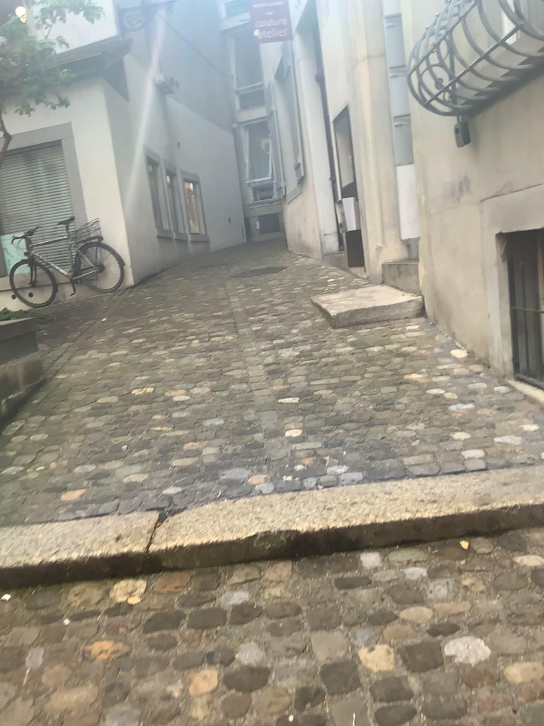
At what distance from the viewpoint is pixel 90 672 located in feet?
5.36

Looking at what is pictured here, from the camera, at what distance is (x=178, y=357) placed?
398 cm

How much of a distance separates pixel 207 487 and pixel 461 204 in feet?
6.81

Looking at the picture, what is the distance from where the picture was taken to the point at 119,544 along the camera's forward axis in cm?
206

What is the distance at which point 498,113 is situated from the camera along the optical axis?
2758mm

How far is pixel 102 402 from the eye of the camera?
3.37 meters

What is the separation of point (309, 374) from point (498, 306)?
1077mm

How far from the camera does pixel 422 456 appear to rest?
2.42 metres

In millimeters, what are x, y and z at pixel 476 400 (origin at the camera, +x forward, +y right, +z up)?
(2850, 975, -213)

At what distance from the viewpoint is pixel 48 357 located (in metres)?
4.33

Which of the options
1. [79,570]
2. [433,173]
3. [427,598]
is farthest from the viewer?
[433,173]

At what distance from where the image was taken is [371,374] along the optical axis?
3.32 m

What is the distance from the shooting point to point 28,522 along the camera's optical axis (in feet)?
7.46

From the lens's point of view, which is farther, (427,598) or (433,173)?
(433,173)

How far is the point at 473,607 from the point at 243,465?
1.10 metres

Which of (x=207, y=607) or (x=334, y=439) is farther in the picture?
(x=334, y=439)

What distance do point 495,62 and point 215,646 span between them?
8.13 ft

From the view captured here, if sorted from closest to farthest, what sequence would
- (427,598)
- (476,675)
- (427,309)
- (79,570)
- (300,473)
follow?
(476,675), (427,598), (79,570), (300,473), (427,309)

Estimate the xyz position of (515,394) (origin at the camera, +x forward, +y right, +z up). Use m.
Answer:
(2.85, 1.16, -0.19)

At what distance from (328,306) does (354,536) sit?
271 cm

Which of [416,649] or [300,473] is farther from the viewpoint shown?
[300,473]

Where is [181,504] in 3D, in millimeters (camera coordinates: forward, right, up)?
(2266, -338, -565)

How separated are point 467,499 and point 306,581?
0.66 m
